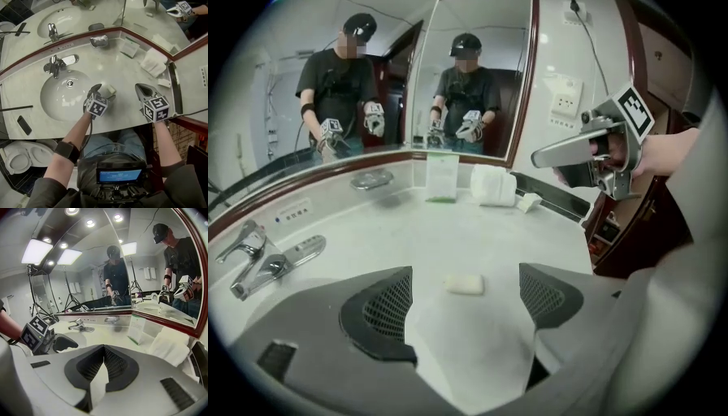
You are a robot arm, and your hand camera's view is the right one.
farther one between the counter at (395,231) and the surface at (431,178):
surface at (431,178)
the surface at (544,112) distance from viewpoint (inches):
12.8
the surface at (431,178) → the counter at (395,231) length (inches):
6.9
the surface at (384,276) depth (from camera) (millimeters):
63
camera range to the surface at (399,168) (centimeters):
35.4
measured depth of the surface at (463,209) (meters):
0.361
